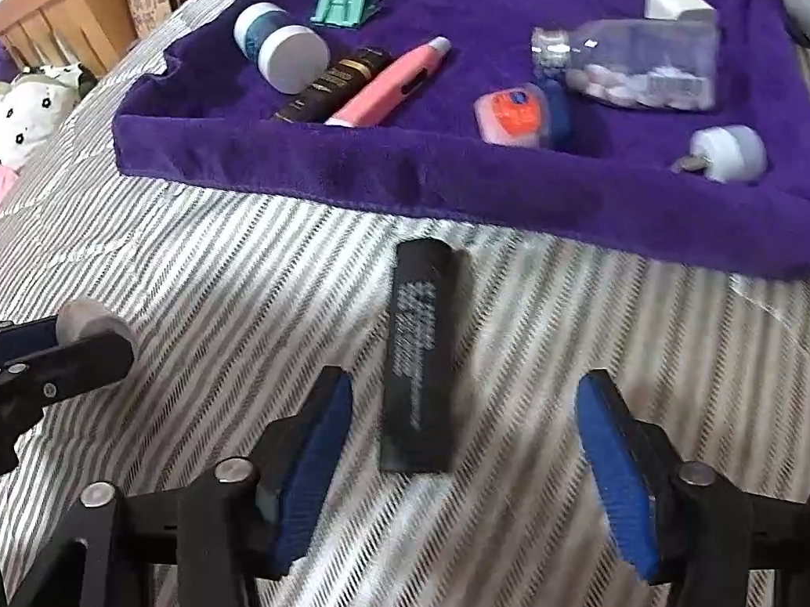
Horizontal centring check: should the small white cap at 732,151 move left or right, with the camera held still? left
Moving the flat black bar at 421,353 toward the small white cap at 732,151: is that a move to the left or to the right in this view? right
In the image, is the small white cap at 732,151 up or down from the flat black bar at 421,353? up
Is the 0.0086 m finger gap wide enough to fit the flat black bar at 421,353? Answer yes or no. no
